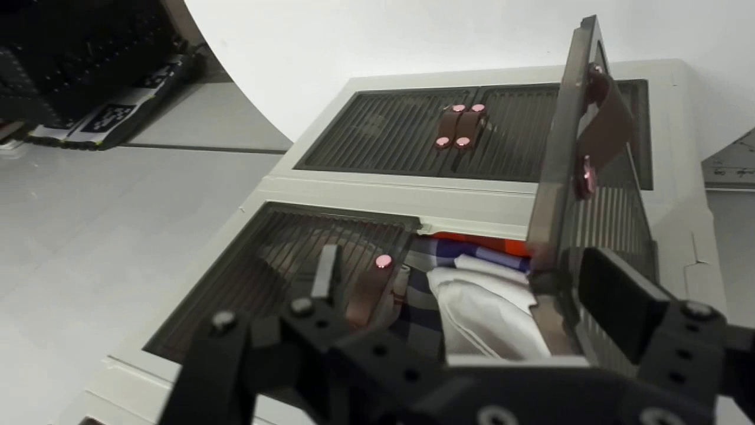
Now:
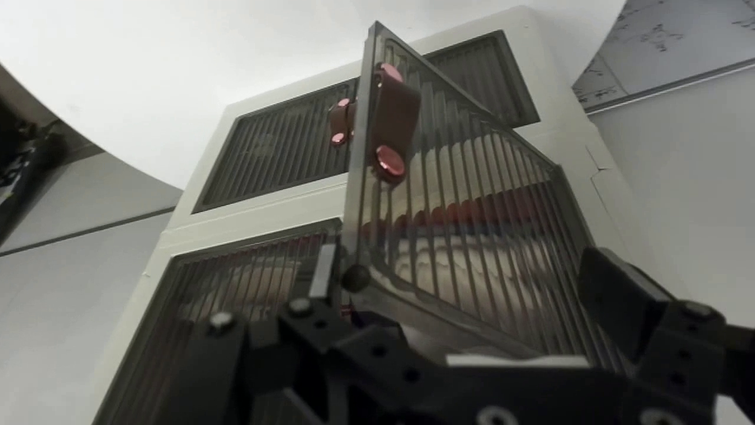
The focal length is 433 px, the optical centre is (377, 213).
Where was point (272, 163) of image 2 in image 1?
[375, 145]
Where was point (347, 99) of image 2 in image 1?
[463, 105]
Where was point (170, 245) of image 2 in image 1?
[268, 191]
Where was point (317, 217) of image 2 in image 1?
[399, 210]
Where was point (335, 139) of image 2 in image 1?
[439, 141]
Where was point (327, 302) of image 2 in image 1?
on the gripper
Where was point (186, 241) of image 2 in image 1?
[281, 192]
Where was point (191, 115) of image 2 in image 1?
[319, 77]
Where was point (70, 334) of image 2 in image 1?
[164, 232]
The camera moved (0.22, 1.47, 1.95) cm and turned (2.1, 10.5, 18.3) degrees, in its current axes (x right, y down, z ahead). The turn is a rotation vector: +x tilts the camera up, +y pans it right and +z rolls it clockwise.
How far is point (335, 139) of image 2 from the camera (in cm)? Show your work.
Same point in image 1: (439, 141)
Lens distortion: small
With the camera's turn undone = (439, 141) rotated by (-2.1, -10.5, -18.3) degrees = (337, 154)
Parallax in y = 154 − 139 = 15 px
Pixels from centre = 154 − 213 = -59 px
Depth = (focal length × move down − pixels from centre × move ahead) / parallax = (433 × 1.47 − (-59) × 1.95) / 15 = (636.51 − (-115.05)) / 15 = 751.56 / 15 = 50.1 cm
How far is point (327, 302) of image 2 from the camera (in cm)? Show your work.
Same point in image 1: it moves with the camera, so can't triangulate
Depth by eye ≈ 12.1 cm
